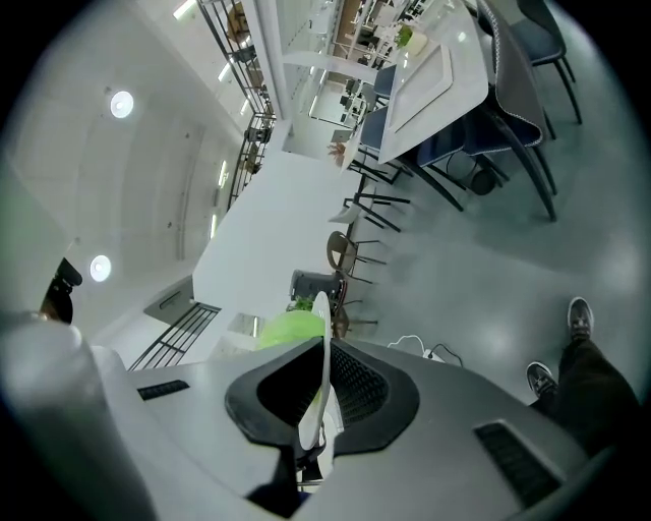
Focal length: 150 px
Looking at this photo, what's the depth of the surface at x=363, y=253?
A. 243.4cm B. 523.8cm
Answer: A. 243.4cm
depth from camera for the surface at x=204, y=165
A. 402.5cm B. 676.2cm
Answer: A. 402.5cm
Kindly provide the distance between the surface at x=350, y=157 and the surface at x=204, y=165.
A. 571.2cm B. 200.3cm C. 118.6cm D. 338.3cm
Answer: A. 571.2cm
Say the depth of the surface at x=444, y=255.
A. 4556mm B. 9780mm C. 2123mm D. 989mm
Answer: D. 989mm
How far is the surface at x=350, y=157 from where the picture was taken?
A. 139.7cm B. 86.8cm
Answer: A. 139.7cm
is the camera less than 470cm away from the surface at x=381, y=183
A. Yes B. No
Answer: A. Yes
